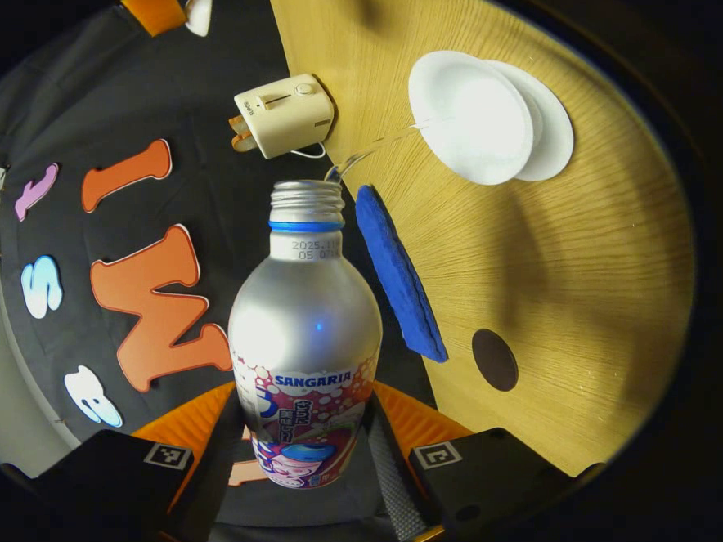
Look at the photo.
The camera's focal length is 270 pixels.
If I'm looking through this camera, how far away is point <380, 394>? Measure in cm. around 12.0 cm
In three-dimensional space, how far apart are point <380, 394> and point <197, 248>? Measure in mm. around 506 mm
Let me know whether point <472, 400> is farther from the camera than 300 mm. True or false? true
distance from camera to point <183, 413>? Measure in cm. around 7.8 cm
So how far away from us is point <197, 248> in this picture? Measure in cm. around 46.3 cm
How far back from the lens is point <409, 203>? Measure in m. around 0.350 m
